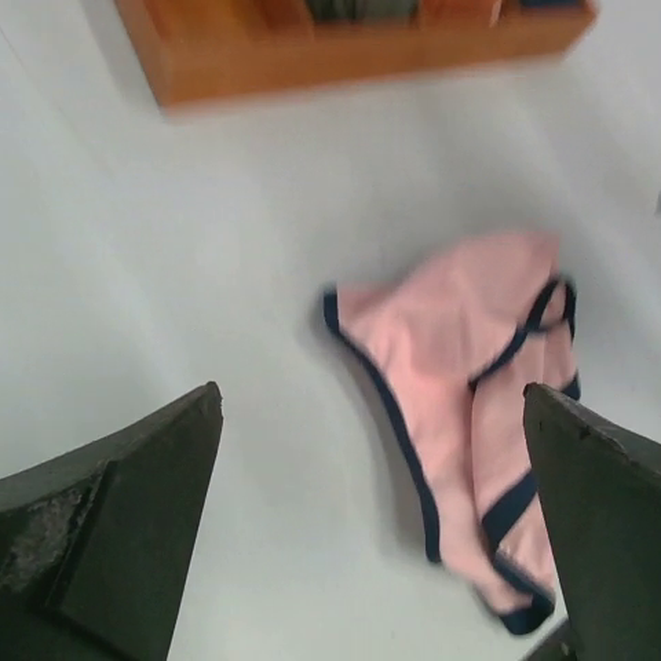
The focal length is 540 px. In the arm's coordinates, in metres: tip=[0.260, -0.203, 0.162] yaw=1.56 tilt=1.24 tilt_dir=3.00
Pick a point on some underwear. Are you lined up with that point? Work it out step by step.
Underwear: at (449, 343)
Spot straight below the gripper: (269, 449)
Error right in the picture ~ 0.105 m
Error up in the picture ~ 0.067 m
Picture right, in the arm's axes = (cos(yaw), sin(yaw)) = (cos(1.56), sin(1.56)) = (0.011, 1.000)
Picture up, in the arm's axes = (-sin(yaw), cos(yaw)) = (-1.000, 0.011)
Move = error right * picture right + error up * picture up = 0.105 * (0.011, 1.000) + 0.067 * (-1.000, 0.011) = (-0.066, 0.106) m
Target = tip + move = (0.260, -0.203) + (-0.066, 0.106) = (0.194, -0.097) m
Distance to move = sqrt((-0.066)**2 + 0.106**2) = 0.125 m
Lined up (within 0.02 m)? 0.125 >= 0.02, so no
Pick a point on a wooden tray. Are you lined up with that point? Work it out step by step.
Wooden tray: at (204, 48)
Spot straight below the gripper: (269, 449)
Error right in the picture ~ -0.055 m
Error up in the picture ~ 0.203 m
Picture right, in the arm's axes = (cos(yaw), sin(yaw)) = (cos(1.56), sin(1.56)) = (0.011, 1.000)
Picture up, in the arm's axes = (-sin(yaw), cos(yaw)) = (-1.000, 0.011)
Move = error right * picture right + error up * picture up = -0.055 * (0.011, 1.000) + 0.203 * (-1.000, 0.011) = (-0.204, -0.053) m
Target = tip + move = (0.260, -0.203) + (-0.204, -0.053) = (0.056, -0.256) m
Distance to move = sqrt((-0.204)**2 + (-0.053)**2) = 0.211 m
Lined up (within 0.02 m)? 0.211 >= 0.02, so no
